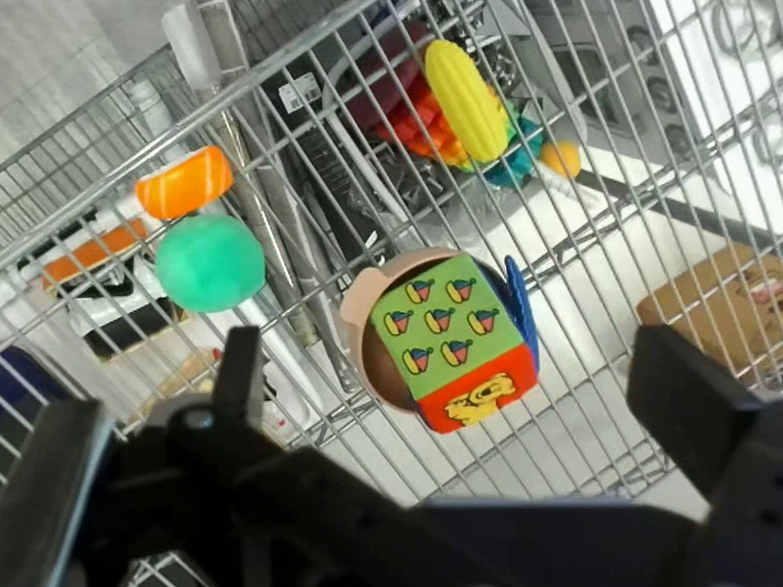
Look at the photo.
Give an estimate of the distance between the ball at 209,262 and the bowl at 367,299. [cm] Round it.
Close to 11cm.
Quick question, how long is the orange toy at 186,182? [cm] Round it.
That's around 6cm.
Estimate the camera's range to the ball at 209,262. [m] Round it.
The ball at 209,262 sits about 0.40m away.
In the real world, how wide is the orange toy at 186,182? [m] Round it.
About 0.03m across.
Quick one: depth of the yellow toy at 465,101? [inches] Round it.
Its depth is about 18in.
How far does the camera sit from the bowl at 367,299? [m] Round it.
Depth: 0.45m.
